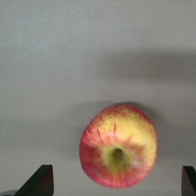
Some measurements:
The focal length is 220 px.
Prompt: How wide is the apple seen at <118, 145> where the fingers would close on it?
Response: Approx. 2.6 inches.

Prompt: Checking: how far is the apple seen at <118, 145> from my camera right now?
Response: Approx. 7.3 inches.

